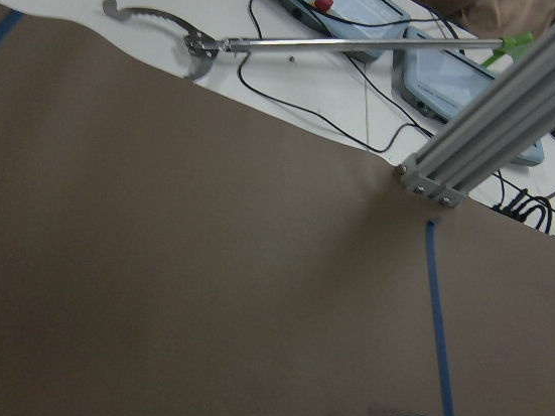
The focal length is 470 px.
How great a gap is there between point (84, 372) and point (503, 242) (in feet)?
1.387

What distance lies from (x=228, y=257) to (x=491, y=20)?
1.207m

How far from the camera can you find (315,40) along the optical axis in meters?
0.678

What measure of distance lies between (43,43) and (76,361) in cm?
24.9

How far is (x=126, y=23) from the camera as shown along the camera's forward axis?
1.923 feet

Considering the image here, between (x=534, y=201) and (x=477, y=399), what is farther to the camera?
(x=534, y=201)

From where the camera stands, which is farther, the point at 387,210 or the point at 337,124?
the point at 337,124

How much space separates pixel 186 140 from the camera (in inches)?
14.81

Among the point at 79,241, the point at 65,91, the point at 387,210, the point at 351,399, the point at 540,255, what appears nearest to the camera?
the point at 79,241

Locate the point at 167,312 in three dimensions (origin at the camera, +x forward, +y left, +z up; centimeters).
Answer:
(29.1, 6.8, -6.5)

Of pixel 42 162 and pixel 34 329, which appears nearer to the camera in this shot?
pixel 34 329

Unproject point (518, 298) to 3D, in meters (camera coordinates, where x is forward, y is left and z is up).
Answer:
(0.452, -0.236, -0.089)

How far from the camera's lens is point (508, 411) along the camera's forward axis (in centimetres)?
36.8

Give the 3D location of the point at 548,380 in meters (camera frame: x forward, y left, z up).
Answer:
(0.408, -0.241, -0.153)

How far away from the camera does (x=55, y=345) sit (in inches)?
9.96

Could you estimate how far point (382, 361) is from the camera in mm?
341

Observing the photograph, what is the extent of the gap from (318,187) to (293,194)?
30mm

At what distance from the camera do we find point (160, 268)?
305 millimetres

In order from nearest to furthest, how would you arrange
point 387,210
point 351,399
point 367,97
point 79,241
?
point 79,241, point 351,399, point 387,210, point 367,97

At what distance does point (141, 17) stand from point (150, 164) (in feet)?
1.117

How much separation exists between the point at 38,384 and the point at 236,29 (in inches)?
22.35

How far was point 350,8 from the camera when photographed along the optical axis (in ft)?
2.702

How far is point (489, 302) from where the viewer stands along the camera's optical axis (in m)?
0.429
